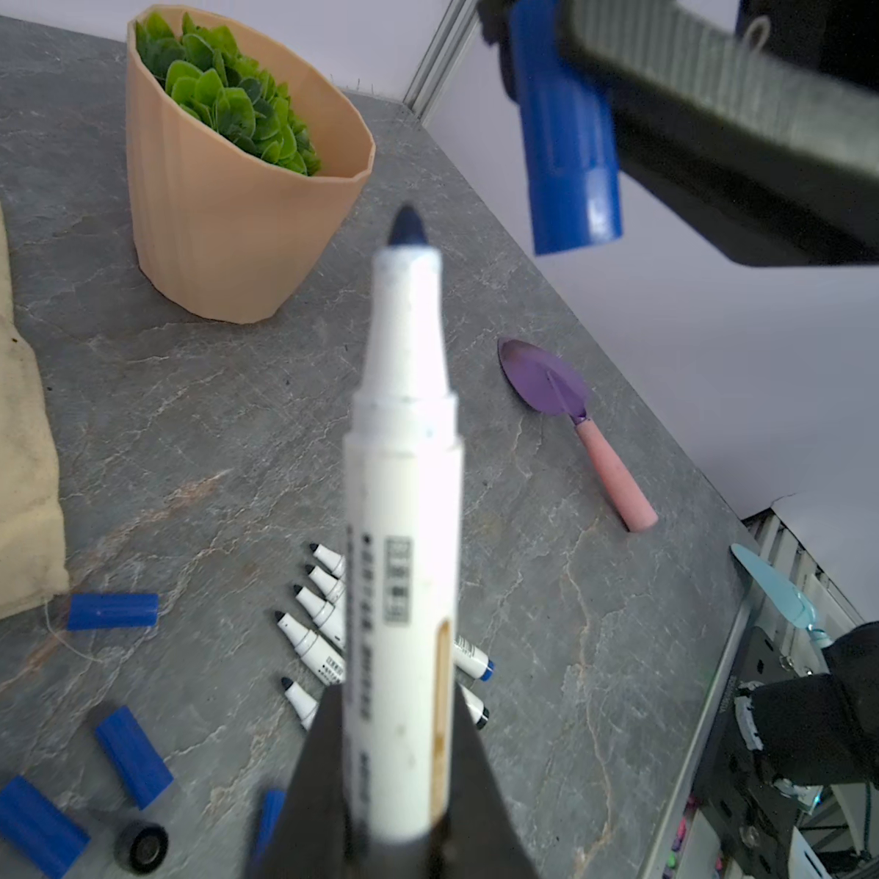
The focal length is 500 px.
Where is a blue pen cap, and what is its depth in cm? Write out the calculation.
Pixel: (566, 150)
Opposite edges: (522, 128), (611, 117)
Span in pixels = √((611 - 522)² + (128 - 117)²) = 90 px
True span ≈ 1.3 cm
Depth = focal length × true span / span in pixels = 500 × 1.3 / 90 = 7.2 cm
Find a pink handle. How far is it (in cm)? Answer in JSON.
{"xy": [618, 477], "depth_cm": 43.2}
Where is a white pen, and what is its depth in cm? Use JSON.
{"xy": [402, 532], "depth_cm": 5.3}
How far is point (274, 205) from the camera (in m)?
0.256
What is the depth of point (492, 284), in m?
0.553
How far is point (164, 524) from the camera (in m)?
0.250
